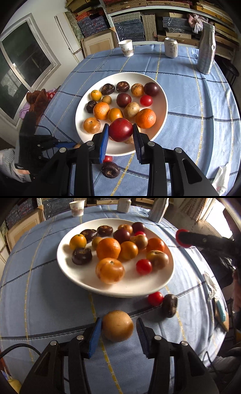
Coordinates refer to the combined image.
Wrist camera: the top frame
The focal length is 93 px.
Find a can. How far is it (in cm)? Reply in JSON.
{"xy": [170, 47], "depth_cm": 30.9}
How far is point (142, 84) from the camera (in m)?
0.276
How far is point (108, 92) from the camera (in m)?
0.288
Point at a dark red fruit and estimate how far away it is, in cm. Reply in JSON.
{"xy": [120, 132], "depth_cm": 10.5}
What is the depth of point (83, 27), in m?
1.105
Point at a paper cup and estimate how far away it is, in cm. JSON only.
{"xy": [126, 48], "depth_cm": 40.5}
